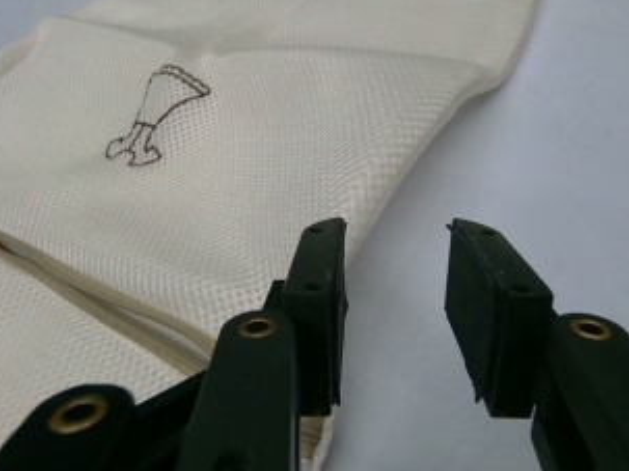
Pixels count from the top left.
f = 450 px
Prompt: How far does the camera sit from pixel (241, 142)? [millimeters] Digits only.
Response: 265

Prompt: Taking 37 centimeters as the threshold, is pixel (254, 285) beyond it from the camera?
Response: nope

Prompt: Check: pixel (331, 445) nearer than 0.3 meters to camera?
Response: yep

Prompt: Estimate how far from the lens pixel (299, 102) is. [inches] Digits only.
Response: 9.7

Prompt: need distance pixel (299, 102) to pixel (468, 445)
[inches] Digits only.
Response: 7.2

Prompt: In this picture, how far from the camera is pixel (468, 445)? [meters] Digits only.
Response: 0.150

